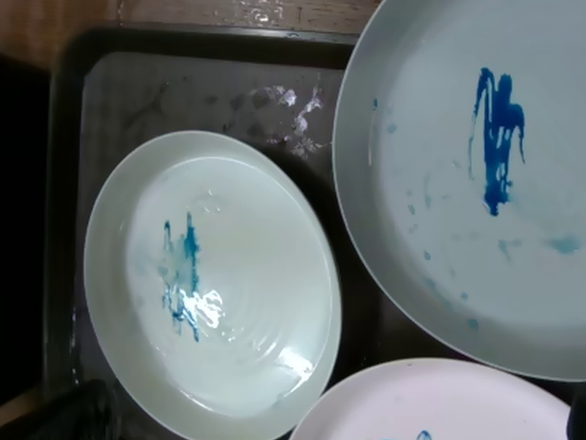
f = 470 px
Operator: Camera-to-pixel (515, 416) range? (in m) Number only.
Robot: 0.208
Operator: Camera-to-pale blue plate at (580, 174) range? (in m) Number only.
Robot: 0.179
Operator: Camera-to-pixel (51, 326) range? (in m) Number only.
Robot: 0.366
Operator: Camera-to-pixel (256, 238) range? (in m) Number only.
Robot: 0.273
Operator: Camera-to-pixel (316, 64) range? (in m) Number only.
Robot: 0.246
